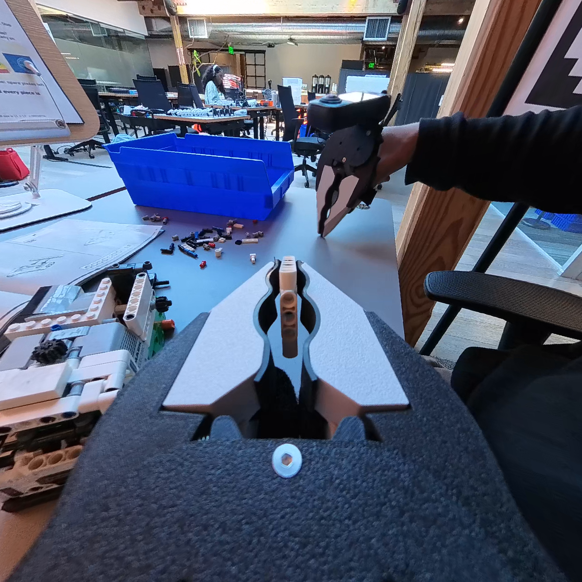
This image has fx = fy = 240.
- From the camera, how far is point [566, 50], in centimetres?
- roughly 36.3 centimetres
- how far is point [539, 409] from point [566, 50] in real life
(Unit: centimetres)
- roughly 52.2 centimetres
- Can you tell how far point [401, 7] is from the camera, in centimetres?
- roughly 476.5 centimetres
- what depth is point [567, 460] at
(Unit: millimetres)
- roughly 168 millimetres
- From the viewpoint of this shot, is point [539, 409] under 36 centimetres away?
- yep
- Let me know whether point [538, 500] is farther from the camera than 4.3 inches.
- yep
